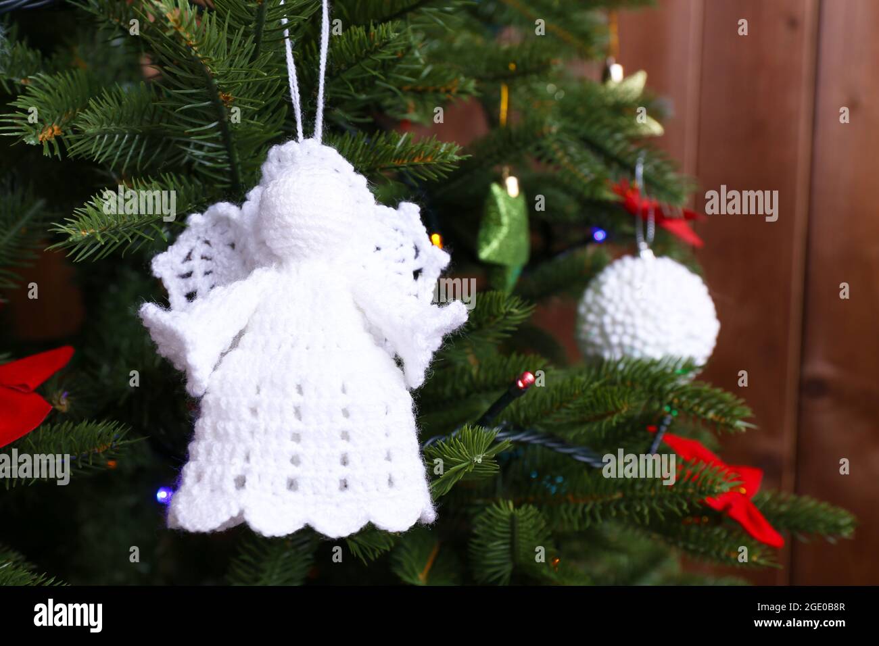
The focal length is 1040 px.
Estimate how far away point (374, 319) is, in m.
0.33
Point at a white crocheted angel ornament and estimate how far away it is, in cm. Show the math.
Pixel: (301, 350)
Edge pixels: (295, 529), (308, 139)
Size in pixels = √((308 - 295)² + (529 - 139)²) = 390 px
Actual size ≈ 11.9 cm
Distance from the camera = focal length × actual size / size in pixels = 1040 × 11.9 / 390 = 31.7 cm
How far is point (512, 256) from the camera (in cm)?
42.1
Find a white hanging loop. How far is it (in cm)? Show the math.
Pixel: (650, 213)
Edge pixels: (639, 155), (646, 257)
Size in pixels = √((646 - 639)² + (257 - 155)²) = 102 px
Actual size ≈ 4.4 cm
Distance from the camera = focal length × actual size / size in pixels = 1040 × 4.4 / 102 = 44.9 cm
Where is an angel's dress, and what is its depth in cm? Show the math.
Pixel: (303, 421)
Edge pixels: (290, 532), (319, 266)
Size in pixels = √((319 - 290)² + (532 - 266)²) = 268 px
Actual size ≈ 7.9 cm
Distance from the camera = focal length × actual size / size in pixels = 1040 × 7.9 / 268 = 30.7 cm
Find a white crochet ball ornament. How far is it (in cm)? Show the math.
Pixel: (648, 312)
Edge pixels: (579, 309), (717, 315)
Size in pixels = √((717 - 579)² + (315 - 309)²) = 138 px
Actual size ≈ 5.4 cm
Distance from the camera = focal length × actual size / size in pixels = 1040 × 5.4 / 138 = 40.7 cm
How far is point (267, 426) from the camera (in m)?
0.31
